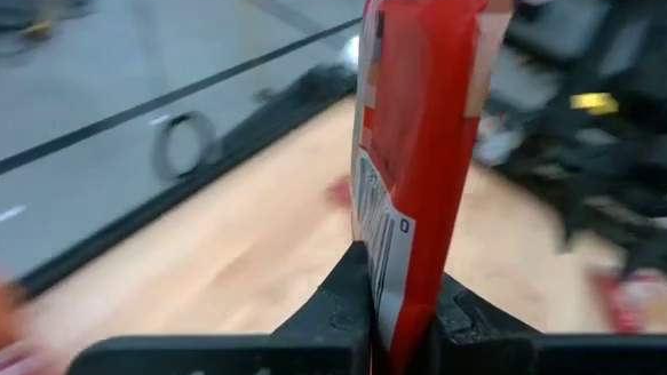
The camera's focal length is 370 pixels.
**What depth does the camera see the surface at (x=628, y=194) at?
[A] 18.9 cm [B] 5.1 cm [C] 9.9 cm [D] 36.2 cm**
[D] 36.2 cm

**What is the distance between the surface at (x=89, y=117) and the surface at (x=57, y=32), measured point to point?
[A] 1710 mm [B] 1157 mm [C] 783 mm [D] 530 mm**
[C] 783 mm

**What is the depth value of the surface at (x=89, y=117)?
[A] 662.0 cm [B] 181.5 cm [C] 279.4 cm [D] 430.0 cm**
[B] 181.5 cm

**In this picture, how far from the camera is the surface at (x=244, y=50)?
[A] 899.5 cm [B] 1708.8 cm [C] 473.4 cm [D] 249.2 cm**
[D] 249.2 cm

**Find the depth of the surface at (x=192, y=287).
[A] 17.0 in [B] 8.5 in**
[A] 17.0 in

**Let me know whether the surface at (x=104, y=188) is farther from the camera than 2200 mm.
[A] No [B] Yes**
[A] No

